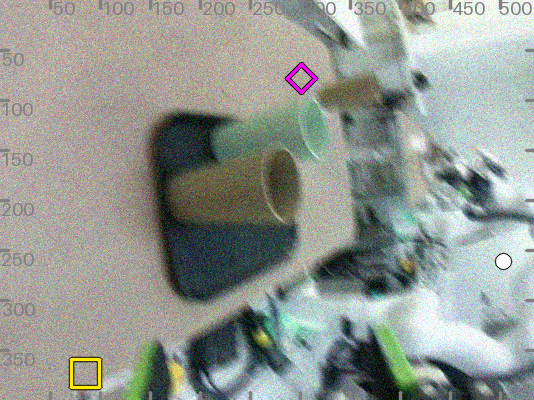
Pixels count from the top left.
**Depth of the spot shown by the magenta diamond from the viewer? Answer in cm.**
88.7

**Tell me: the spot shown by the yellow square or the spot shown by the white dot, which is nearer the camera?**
spot shown by the yellow square

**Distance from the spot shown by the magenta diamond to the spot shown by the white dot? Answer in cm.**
529.1

